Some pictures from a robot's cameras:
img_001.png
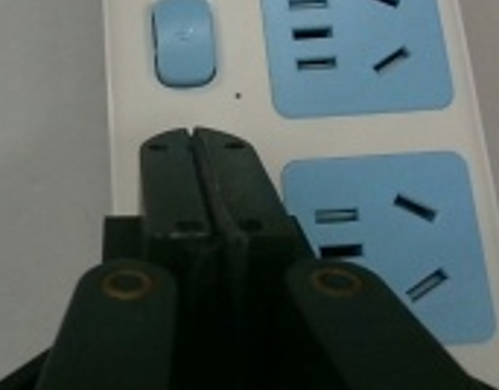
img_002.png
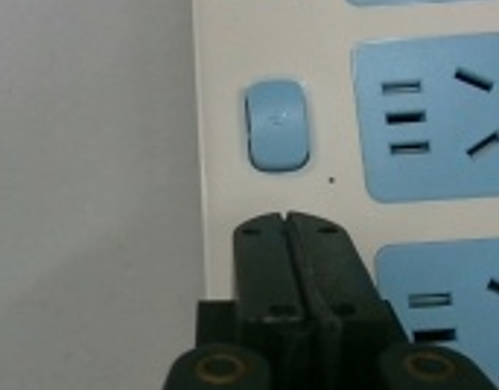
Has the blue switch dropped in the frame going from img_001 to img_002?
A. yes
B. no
A. yes
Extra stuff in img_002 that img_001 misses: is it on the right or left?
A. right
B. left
B. left
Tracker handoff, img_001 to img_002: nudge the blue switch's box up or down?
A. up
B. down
B. down
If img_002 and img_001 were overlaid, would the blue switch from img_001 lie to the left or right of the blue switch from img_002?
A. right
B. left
B. left
